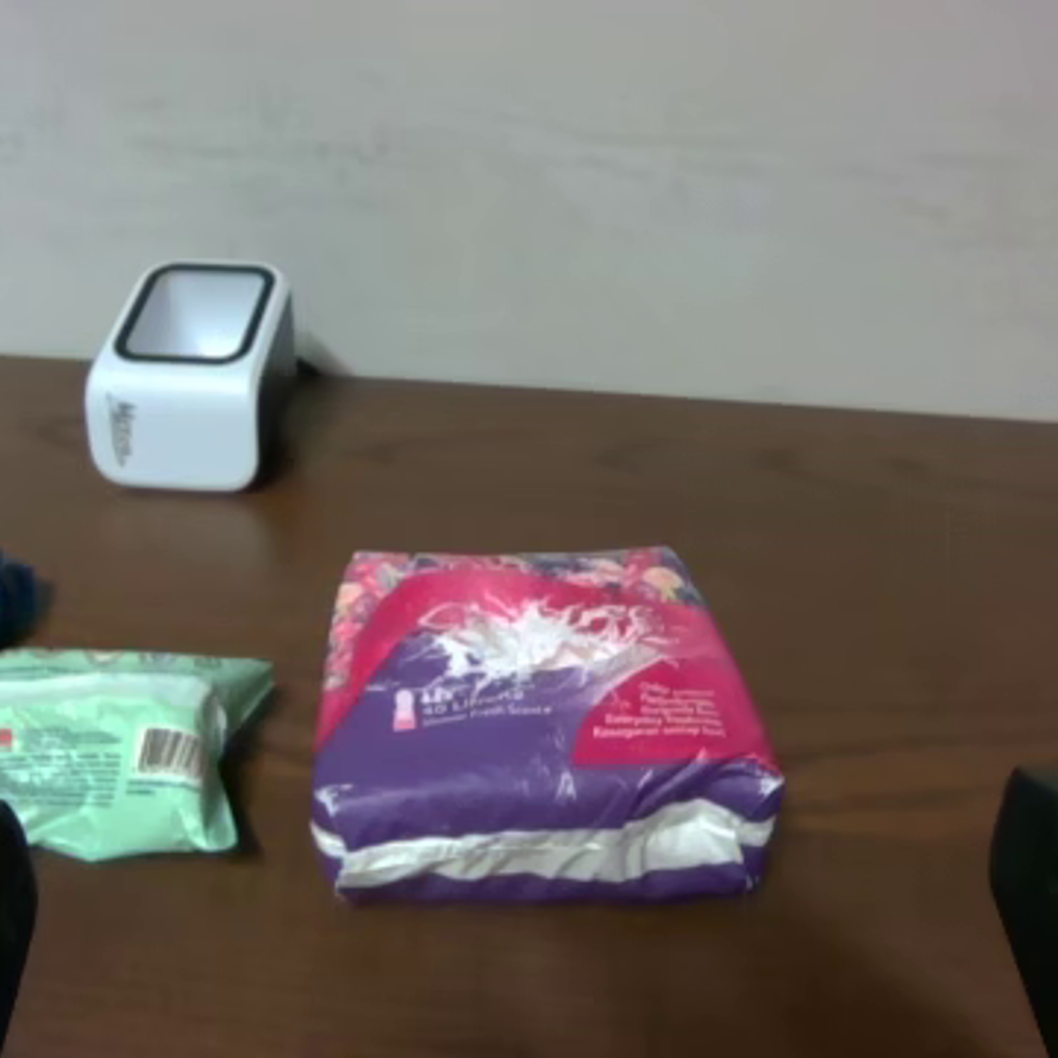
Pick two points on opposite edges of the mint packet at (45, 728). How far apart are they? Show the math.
Actual size ≈ 6.5 cm
Edge pixels: (41, 846), (49, 652)
Size in the image = √((49 - 41)² + (846 - 652)²) = 194 px
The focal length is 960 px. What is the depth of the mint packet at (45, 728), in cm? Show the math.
Distance from the camera = focal length × actual size / size in the image = 960 × 6.5 / 194 = 32.2 cm
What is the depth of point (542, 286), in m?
0.598
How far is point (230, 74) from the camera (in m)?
0.555
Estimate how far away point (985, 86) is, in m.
0.517
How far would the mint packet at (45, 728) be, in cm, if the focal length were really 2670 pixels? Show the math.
Distance from the camera = focal length × actual size / size in the image = 2670 × 6.5 / 194 = 89.5 cm
